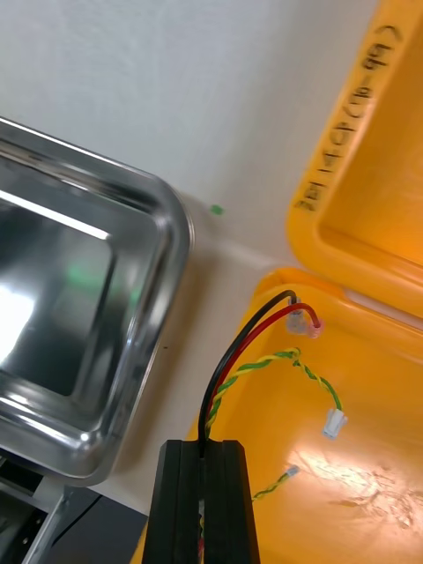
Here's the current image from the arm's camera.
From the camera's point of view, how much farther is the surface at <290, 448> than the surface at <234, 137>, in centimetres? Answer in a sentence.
The front-to-back separation from the surface at <234, 137> back to the surface at <290, 448> is 5.1 cm.
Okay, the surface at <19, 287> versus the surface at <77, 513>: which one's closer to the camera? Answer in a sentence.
Out of the surface at <19, 287> and the surface at <77, 513>, closest to the camera is the surface at <19, 287>.
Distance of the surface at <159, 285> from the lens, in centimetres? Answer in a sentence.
The surface at <159, 285> sits 23.2 cm from the camera.
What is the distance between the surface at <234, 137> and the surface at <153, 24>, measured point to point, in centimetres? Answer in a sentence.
distance from the surface at <234, 137> to the surface at <153, 24> is roughly 8.3 cm
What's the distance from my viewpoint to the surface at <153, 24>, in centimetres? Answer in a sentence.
Looking through the camera, the surface at <153, 24> is about 21.0 cm away.
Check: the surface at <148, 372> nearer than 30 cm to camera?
yep
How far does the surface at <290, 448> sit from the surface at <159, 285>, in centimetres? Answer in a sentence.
The surface at <159, 285> and the surface at <290, 448> sit about 16.6 cm from each other.
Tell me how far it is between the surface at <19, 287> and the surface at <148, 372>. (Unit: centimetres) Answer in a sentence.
As the crow flies, the surface at <19, 287> to the surface at <148, 372> is 12.7 cm.
